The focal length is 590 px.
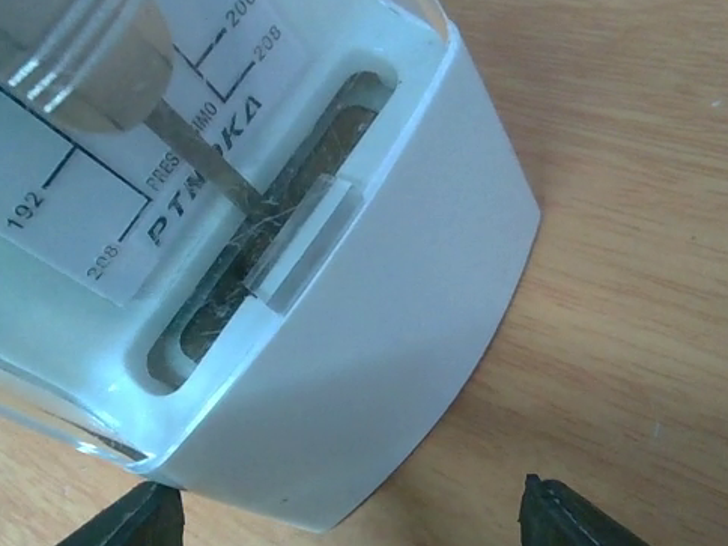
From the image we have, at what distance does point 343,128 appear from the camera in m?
0.082

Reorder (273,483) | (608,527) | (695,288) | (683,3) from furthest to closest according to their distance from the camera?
(683,3) → (695,288) → (273,483) → (608,527)

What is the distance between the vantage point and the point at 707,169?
0.134 meters

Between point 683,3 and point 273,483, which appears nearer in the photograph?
point 273,483

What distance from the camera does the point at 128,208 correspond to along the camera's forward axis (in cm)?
6.9

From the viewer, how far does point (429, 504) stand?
12.6 centimetres

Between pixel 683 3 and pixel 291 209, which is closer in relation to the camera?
pixel 291 209

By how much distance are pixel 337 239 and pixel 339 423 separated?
0.036 metres

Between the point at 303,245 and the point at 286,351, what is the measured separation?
0.014 metres

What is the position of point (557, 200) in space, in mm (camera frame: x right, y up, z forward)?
(46, 17, 142)

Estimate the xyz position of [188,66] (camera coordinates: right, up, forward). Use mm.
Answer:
(-20, 23, 67)

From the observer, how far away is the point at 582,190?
141 millimetres

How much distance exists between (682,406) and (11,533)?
0.558 ft

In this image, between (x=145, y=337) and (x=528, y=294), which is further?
(x=528, y=294)

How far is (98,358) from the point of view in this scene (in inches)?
2.94

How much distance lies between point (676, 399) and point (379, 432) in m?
0.061

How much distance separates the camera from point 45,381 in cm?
7.2

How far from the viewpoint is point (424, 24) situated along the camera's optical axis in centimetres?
8.3

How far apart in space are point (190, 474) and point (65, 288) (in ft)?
0.100

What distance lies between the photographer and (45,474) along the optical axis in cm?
15.7

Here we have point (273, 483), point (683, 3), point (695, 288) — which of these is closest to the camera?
point (273, 483)

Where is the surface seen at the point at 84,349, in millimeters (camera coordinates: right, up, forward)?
(-35, -10, 73)

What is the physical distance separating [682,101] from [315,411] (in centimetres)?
11.4
